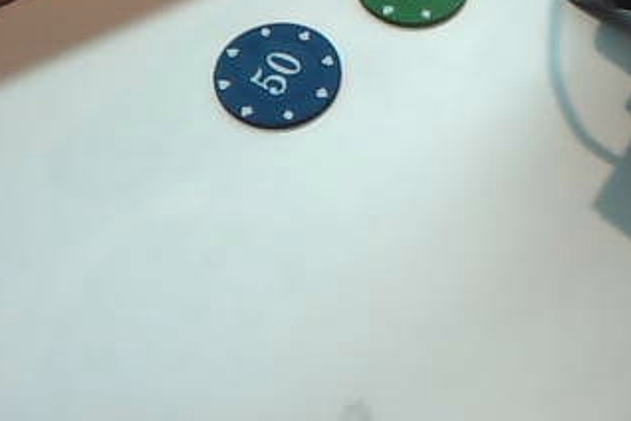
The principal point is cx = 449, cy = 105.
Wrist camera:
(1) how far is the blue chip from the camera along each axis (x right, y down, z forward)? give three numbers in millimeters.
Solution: -53, -8, 274
